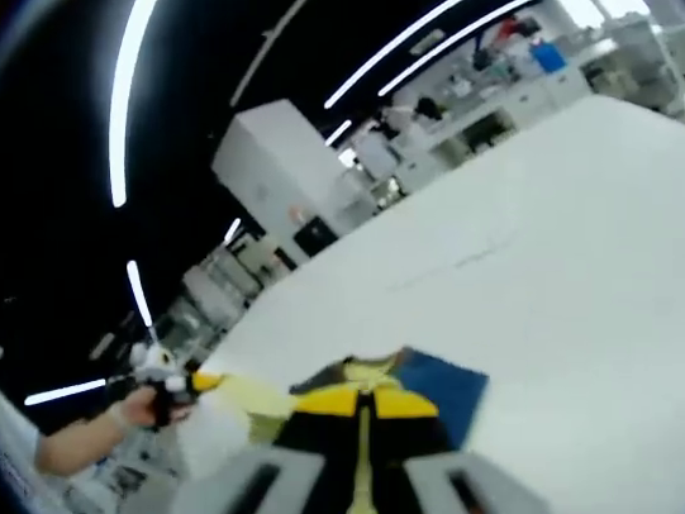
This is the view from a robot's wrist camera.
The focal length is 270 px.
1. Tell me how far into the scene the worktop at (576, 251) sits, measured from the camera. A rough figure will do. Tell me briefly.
Approximately 22 centimeters.
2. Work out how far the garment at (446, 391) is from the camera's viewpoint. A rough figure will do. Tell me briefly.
23 centimeters or so.
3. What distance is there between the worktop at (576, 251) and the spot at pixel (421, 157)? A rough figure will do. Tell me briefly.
219 centimeters or so.
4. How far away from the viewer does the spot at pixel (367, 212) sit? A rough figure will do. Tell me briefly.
326 centimeters.
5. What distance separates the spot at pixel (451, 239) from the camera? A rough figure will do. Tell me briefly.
I'd say 49 centimeters.
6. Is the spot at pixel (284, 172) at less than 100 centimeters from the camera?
No
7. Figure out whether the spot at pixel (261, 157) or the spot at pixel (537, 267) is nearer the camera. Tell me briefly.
Should be the spot at pixel (537, 267).
